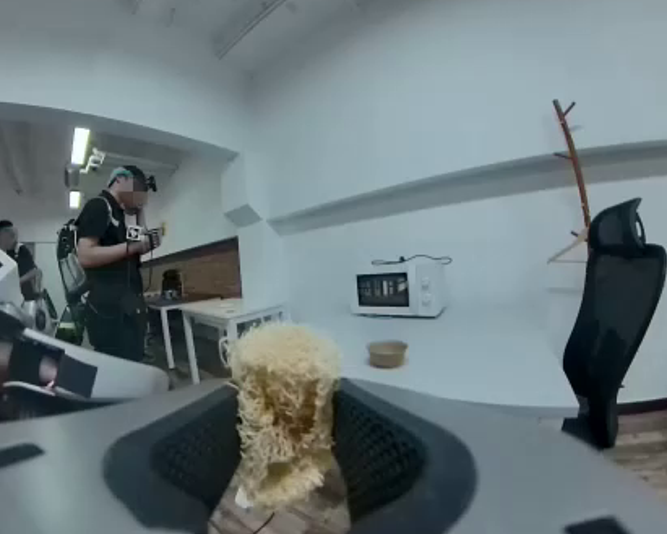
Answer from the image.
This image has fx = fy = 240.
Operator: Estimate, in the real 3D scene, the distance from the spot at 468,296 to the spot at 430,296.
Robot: approx. 0.50 metres
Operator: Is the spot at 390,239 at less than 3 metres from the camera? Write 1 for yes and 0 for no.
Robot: 1
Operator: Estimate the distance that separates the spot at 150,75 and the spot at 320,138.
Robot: approx. 1.51 metres
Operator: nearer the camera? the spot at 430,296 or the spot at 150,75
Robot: the spot at 430,296
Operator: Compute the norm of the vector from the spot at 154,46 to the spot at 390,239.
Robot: approx. 2.55 metres
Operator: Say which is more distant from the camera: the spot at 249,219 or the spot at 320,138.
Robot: the spot at 249,219
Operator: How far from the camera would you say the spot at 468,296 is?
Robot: approx. 1.41 metres
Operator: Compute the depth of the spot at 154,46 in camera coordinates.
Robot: approx. 1.29 metres
